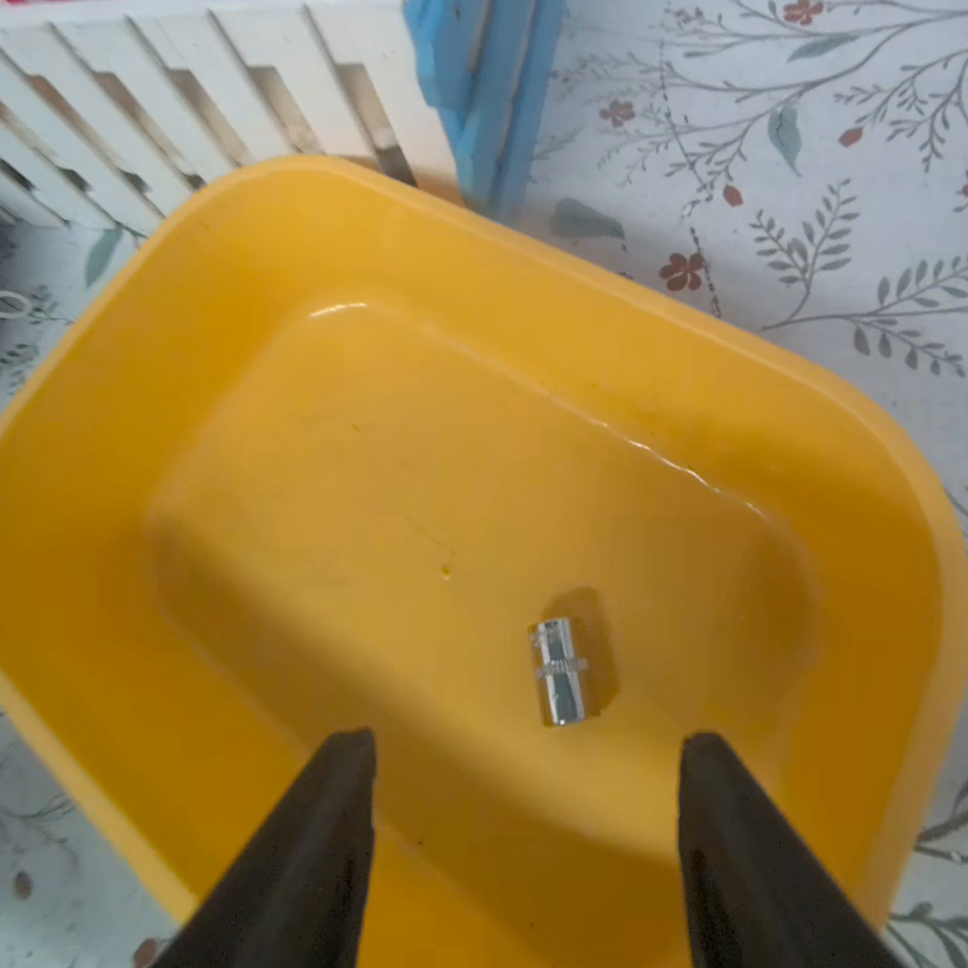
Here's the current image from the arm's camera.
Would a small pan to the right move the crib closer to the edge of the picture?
yes
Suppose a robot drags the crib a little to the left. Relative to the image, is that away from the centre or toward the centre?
away from the centre
